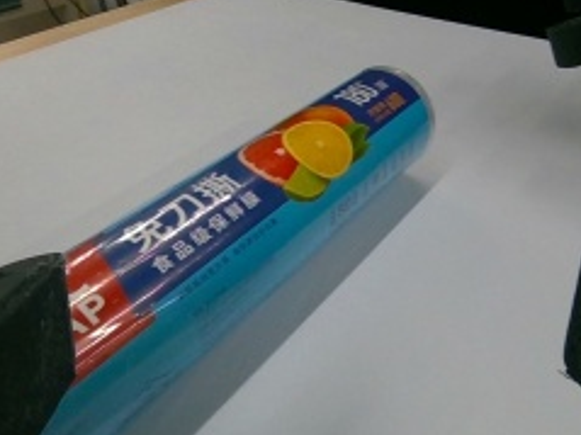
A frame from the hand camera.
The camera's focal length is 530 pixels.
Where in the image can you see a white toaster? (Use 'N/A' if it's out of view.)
N/A

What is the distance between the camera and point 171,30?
0.499 m

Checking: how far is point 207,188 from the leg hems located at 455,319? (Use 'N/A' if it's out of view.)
N/A

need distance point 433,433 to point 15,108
0.347 m

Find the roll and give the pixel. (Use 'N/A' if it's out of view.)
234,227

